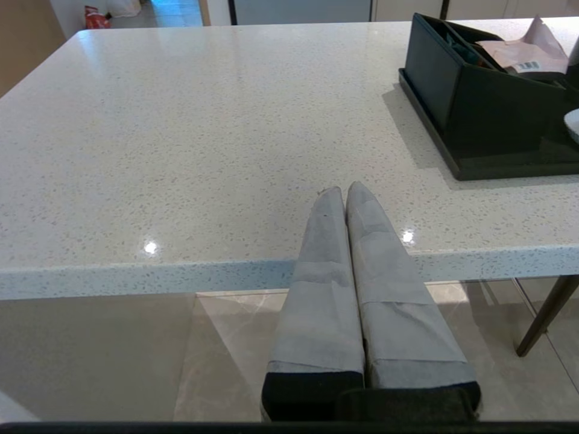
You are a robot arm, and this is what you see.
<question>What's the camera's distance to the spot at pixel (540, 388)?</question>
<answer>1.081 m from the camera.</answer>
<question>Need depth of the spot at pixel (497, 210) from the camera.</question>
<answer>Depth: 0.350 m.</answer>
<question>Which one is closer up, the spot at pixel (221, 147) or the spot at pixel (414, 228)?</question>
<answer>the spot at pixel (414, 228)</answer>
<question>Seen from the camera, which is farther off, the spot at pixel (163, 395) or the spot at pixel (63, 220)?</question>
<answer>The farther one is the spot at pixel (163, 395).</answer>
